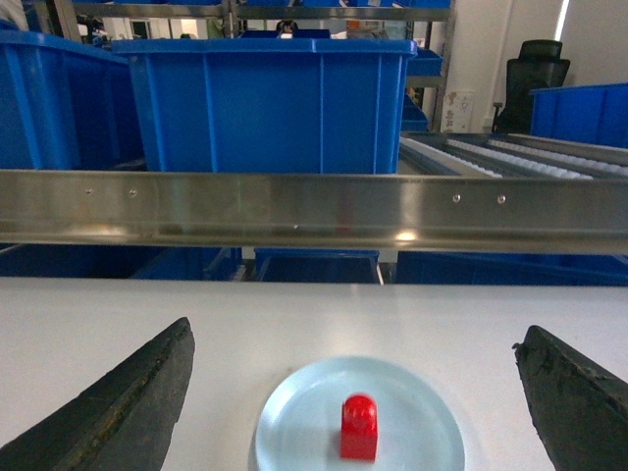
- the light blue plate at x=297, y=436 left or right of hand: Left.
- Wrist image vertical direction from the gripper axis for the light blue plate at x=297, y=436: Down.
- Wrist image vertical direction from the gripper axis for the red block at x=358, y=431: Down.
